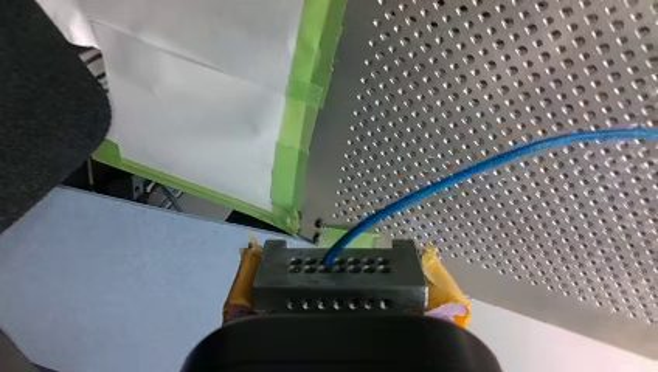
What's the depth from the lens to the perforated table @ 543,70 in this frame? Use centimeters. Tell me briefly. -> About 41.4 cm from the camera.
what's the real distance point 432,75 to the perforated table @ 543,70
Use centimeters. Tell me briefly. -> ~9.7 cm
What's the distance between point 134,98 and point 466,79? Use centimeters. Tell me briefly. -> The distance is about 43.3 cm.
